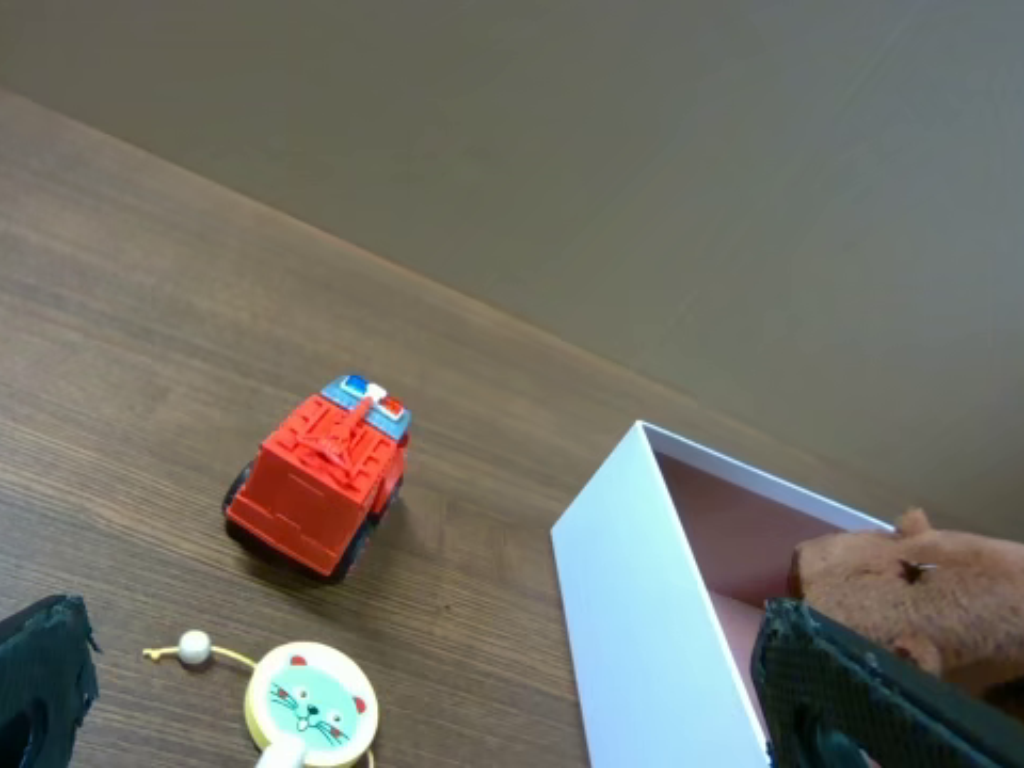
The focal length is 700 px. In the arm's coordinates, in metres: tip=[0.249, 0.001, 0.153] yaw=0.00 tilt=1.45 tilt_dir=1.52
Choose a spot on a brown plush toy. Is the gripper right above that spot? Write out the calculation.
Brown plush toy: pixel (986, 606)
Spot straight below the gripper: below the image
Offset right in the image ≈ 0.226 m
Offset up in the image ≈ 0.096 m
Image right, in the arm's axes = (cos(yaw), sin(yaw)) = (cos(0.00), sin(0.00)) = (1.000, 0.000)
Image up, in the arm's axes = (-sin(yaw), cos(yaw)) = (0.000, 1.000)
Move = offset right × image right + offset up × image up = 0.226 × (1.000, 0.000) + 0.096 × (0.000, 1.000) = (0.226, 0.096) m
Target = tip + move = (0.249, 0.001) + (0.226, 0.096) = (0.475, 0.097) m
Distance to move = √(0.226² + 0.096²) = 0.246 m
Lined up (within 0.02 m)? 0.246 ≥ 0.02, so no
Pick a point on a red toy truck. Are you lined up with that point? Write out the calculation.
Red toy truck: pixel (312, 491)
Spot straight below the gripper: below the image
Offset right in the image ≈ 0.004 m
Offset up in the image ≈ 0.141 m
Image right, in the arm's axes = (cos(yaw), sin(yaw)) = (cos(0.00), sin(0.00)) = (1.000, 0.000)
Image up, in the arm's axes = (-sin(yaw), cos(yaw)) = (0.000, 1.000)
Move = offset right × image right + offset up × image up = 0.004 × (1.000, 0.000) + 0.141 × (0.000, 1.000) = (0.004, 0.141) m
Target = tip + move = (0.249, 0.001) + (0.004, 0.141) = (0.253, 0.142) m
Distance to move = √(0.004² + 0.141²) = 0.141 m
Lined up (within 0.02 m)? 0.141 ≥ 0.02, so no
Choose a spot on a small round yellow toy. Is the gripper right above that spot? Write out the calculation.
Small round yellow toy: pixel (312, 711)
Spot straight below the gripper: below the image
Offset right in the image ≈ 0.030 m
Offset up in the image ≈ 0.084 m
Image right, in the arm's axes = (cos(yaw), sin(yaw)) = (cos(0.00), sin(0.00)) = (1.000, 0.000)
Image up, in the arm's axes = (-sin(yaw), cos(yaw)) = (0.000, 1.000)
Move = offset right × image right + offset up × image up = 0.030 × (1.000, 0.000) + 0.084 × (0.000, 1.000) = (0.030, 0.084) m
Target = tip + move = (0.249, 0.001) + (0.030, 0.084) = (0.279, 0.085) m
Distance to move = √(0.030² + 0.084²) = 0.089 m
Lined up (within 0.02 m)? 0.089 ≥ 0.02, so no
